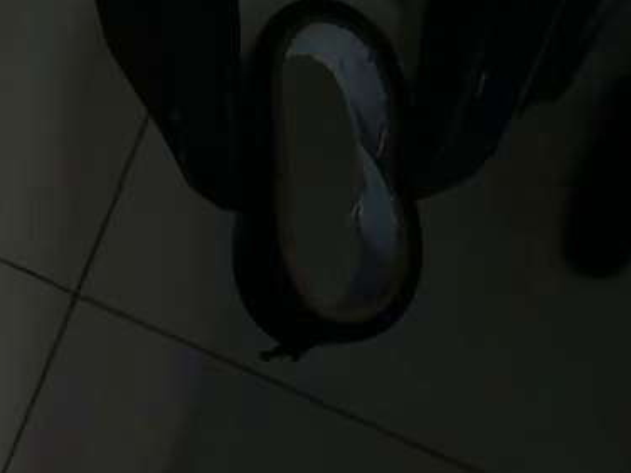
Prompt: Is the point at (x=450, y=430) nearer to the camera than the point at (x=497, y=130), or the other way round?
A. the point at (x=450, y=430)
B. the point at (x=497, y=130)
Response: B

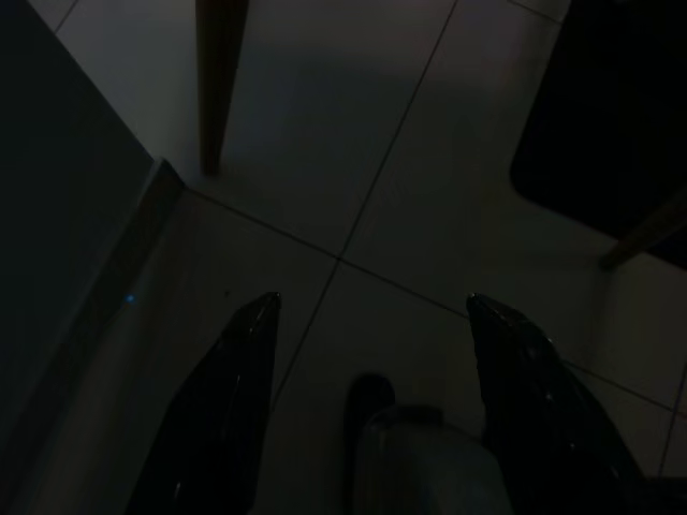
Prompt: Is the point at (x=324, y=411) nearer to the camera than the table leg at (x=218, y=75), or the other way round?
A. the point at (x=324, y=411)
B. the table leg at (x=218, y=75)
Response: B

